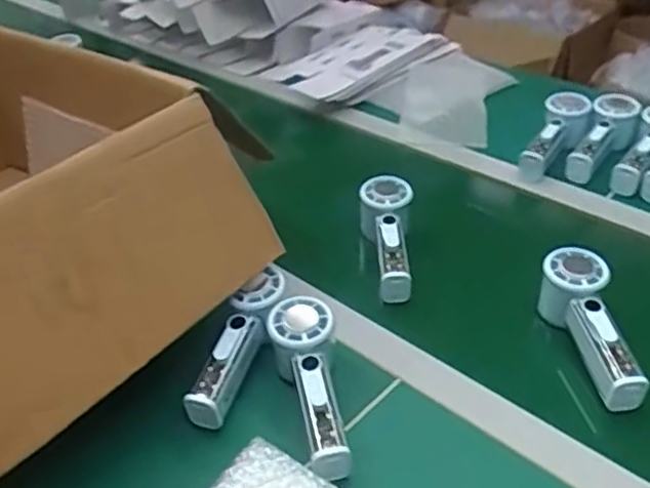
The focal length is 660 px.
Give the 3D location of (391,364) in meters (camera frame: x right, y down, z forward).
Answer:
(0.060, 0.109, 0.597)

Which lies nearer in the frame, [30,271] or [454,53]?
[30,271]

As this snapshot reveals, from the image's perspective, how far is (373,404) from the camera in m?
0.564

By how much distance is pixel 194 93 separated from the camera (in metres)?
0.558

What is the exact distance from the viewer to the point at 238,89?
102.9cm

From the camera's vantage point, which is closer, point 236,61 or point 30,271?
point 30,271

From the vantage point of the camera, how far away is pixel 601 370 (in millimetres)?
551

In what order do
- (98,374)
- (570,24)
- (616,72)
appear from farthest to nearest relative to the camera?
(570,24) > (616,72) > (98,374)

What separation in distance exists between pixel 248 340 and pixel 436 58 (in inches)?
26.34

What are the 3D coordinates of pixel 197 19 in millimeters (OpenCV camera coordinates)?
(-212, -372, 1094)

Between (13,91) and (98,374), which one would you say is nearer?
(98,374)

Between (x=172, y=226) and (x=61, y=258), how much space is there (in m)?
0.089

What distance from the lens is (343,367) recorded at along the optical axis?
590 mm

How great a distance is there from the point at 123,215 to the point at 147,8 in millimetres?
862

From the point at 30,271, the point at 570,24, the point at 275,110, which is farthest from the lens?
the point at 570,24

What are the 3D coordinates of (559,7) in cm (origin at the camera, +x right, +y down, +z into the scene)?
(78.9, -79.6, 221.8)

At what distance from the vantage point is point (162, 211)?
1.689 feet

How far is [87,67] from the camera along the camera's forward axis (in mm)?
666

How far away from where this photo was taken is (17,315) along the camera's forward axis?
0.506 m

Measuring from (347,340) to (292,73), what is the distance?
0.647 metres

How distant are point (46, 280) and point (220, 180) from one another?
150 mm

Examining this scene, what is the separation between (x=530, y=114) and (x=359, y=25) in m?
0.318

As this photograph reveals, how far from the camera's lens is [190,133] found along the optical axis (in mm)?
559
